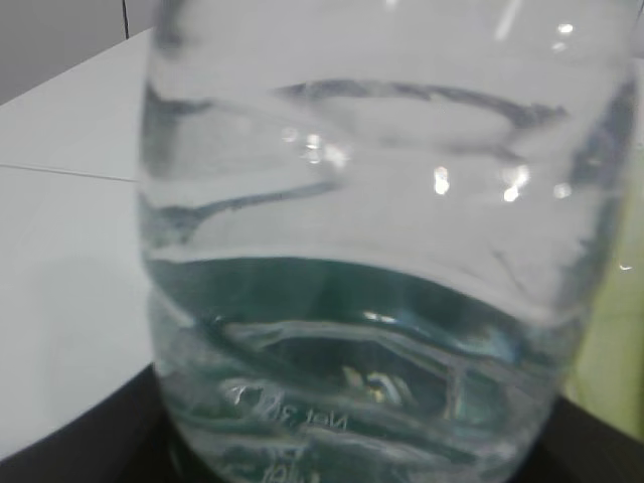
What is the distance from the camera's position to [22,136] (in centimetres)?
32.1

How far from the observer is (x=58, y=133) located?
0.330 m

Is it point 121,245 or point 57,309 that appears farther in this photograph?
point 121,245

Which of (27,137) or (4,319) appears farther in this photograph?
(27,137)

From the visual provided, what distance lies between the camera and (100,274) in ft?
0.678

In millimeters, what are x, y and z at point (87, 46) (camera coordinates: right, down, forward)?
(-392, -297, 832)

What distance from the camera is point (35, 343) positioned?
0.558 feet

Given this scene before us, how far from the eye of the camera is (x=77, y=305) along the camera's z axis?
0.189m

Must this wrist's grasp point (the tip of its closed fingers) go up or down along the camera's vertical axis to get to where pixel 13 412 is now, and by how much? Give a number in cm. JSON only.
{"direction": "down", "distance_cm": 2.4}

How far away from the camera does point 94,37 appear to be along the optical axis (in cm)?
82.3

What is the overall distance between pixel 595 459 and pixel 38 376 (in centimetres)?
15.8

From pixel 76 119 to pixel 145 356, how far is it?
244 mm

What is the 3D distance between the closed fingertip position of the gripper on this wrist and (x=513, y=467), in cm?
5.0

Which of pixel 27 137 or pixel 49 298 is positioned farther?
pixel 27 137

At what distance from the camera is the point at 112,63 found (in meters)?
0.472

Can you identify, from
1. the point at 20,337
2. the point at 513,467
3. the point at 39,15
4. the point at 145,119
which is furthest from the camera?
the point at 39,15

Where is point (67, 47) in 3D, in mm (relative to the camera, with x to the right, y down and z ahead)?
(-425, -296, 835)

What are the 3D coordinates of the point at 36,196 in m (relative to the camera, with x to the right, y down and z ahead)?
(-0.146, -0.015, 0.256)

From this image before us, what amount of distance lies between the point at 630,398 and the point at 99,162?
0.288m

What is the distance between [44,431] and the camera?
0.147m

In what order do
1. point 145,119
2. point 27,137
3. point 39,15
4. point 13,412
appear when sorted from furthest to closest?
point 39,15 → point 145,119 → point 27,137 → point 13,412

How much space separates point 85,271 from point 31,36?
0.801 metres

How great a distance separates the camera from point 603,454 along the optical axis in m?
0.067

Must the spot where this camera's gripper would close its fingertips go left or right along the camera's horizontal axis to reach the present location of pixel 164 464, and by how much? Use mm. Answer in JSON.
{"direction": "left", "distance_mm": 29}

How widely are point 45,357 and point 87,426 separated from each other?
0.352 ft

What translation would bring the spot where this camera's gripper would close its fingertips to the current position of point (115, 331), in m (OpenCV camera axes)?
(-0.077, 0.007, 0.059)

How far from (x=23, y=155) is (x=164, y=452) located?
10.74 inches
